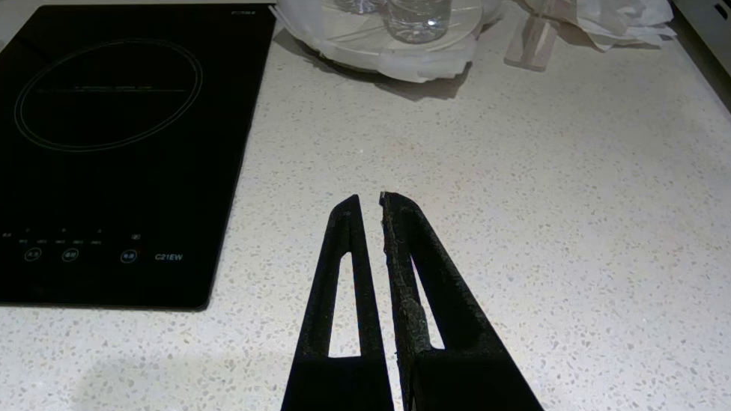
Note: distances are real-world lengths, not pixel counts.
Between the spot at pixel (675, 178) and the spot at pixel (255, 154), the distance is 0.364 m.
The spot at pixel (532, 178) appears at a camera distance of 0.422 m.
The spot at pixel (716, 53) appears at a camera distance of 0.498 m.
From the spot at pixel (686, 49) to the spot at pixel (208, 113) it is 0.515 m.
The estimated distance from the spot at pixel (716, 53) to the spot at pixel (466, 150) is 0.280 m.
